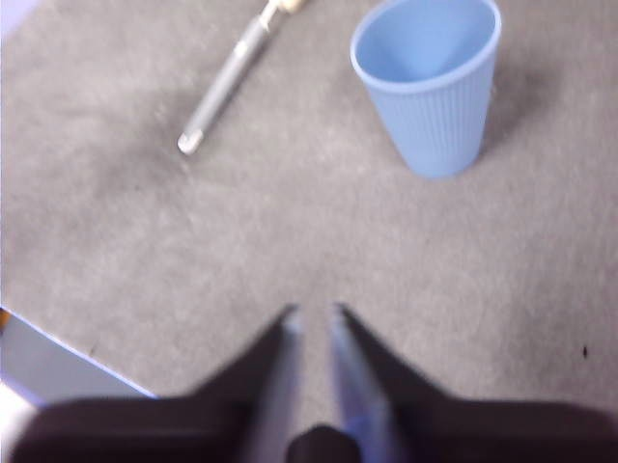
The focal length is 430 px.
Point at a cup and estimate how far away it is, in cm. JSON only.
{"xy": [435, 92], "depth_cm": 23.7}
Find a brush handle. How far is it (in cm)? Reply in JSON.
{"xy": [227, 81], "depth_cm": 45.2}
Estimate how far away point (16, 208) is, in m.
0.485
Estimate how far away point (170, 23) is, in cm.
55.9
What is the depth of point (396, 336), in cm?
28.0
